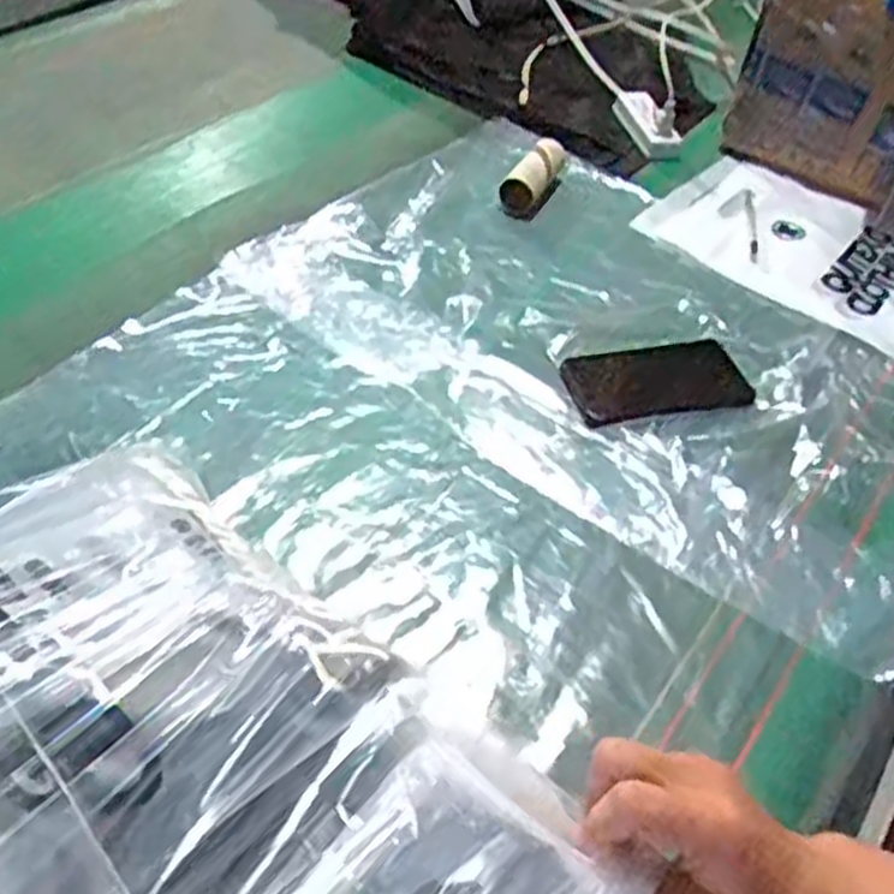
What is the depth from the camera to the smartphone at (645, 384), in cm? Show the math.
Edge pixels: (569, 394), (740, 370)
Real size parallel to the image plane ≈ 15.3 cm
Apparent size = √((740 − 569)² + (394 − 370)²) = 173 px
Focal length ≈ 940 px
Distance from the camera = focal length × real size ÷ apparent size = 940 × 15.3 ÷ 173 = 83.1 cm
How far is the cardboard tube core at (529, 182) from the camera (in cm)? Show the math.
Edge pixels: (562, 145), (505, 211)
Real size parallel to the image plane ≈ 9.3 cm
Apparent size = √((562 − 505)² + (211 − 145)²) = 87 px
Distance from the camera = focal length × real size ÷ apparent size = 940 × 9.3 ÷ 87 = 100.5 cm
